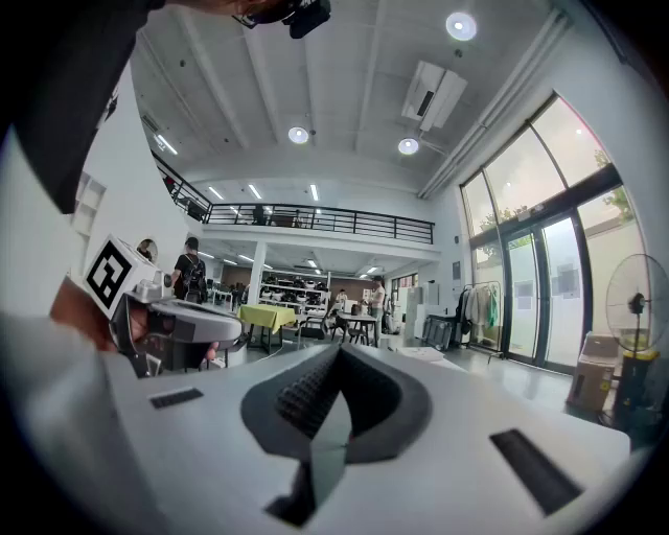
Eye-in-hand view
**I'm trying to figure out if the surface at (x=207, y=233) or the surface at (x=236, y=354) is closer to the camera. Which?**
The surface at (x=236, y=354).

**I'm trying to figure out if the surface at (x=381, y=147) or the surface at (x=453, y=350) is closer to the camera. Which?**
The surface at (x=453, y=350).

**I'm trying to figure out if the surface at (x=324, y=170) or the surface at (x=321, y=304) is closer to the camera. Which?**
The surface at (x=321, y=304).

**Any idea how far the surface at (x=457, y=229) is from the surface at (x=236, y=354)?**
About 5.45 metres.

**i need the depth for the surface at (x=457, y=229)**
About 3.58 metres.

**What is the true 3D distance from the surface at (x=324, y=170) to the surface at (x=453, y=350)?**
About 6.30 metres.

